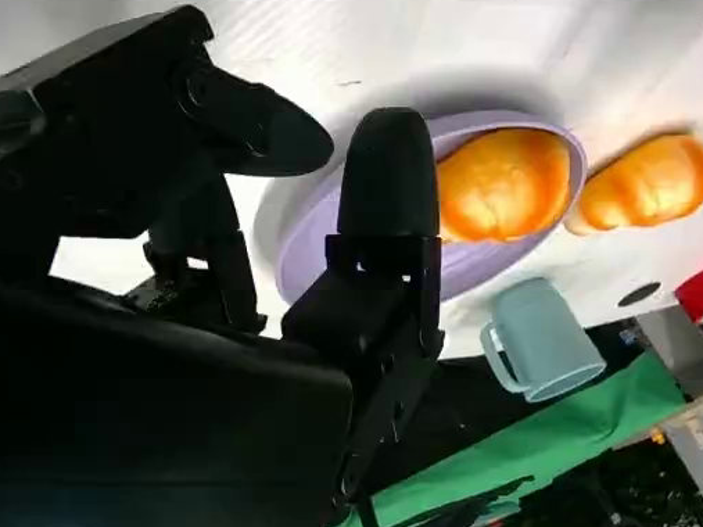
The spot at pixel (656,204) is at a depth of 35.7 centimetres.
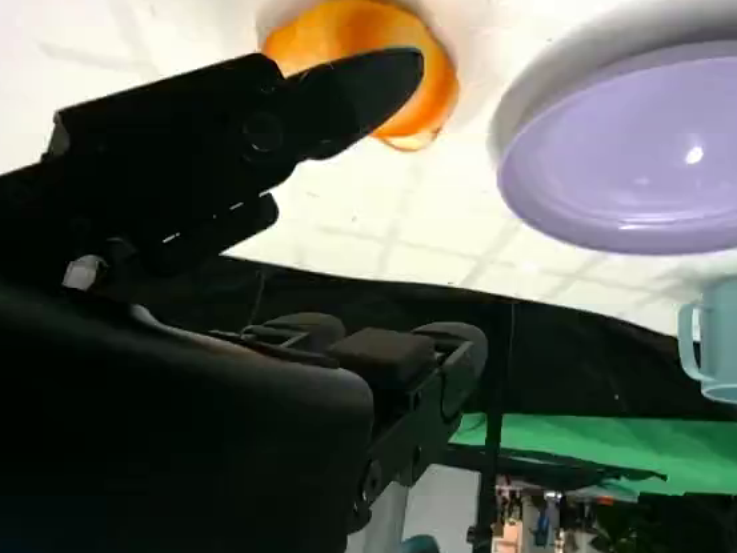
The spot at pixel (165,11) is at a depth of 27.1 centimetres.
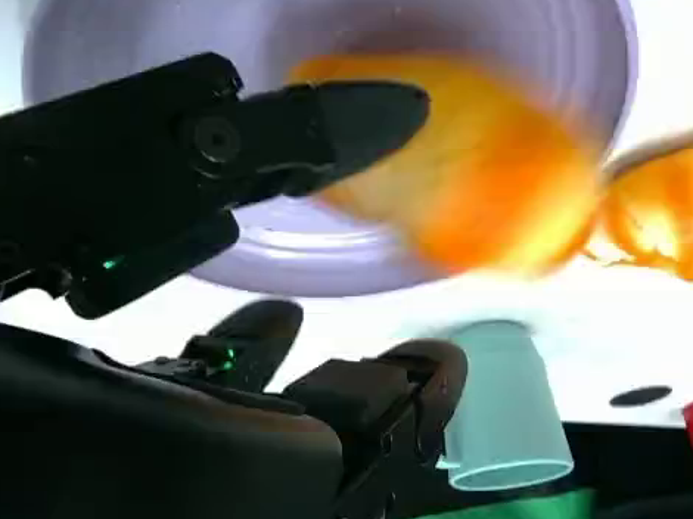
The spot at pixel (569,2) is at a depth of 17.5 centimetres.
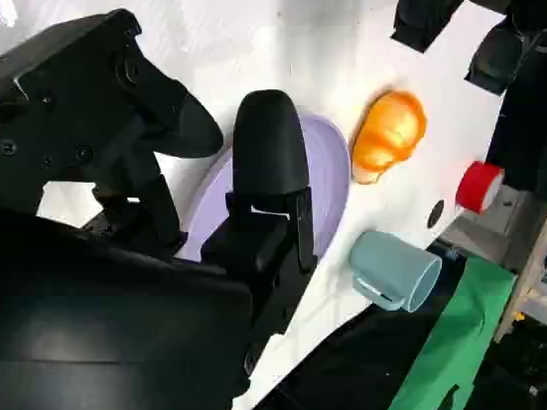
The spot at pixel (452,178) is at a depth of 68.2 centimetres.
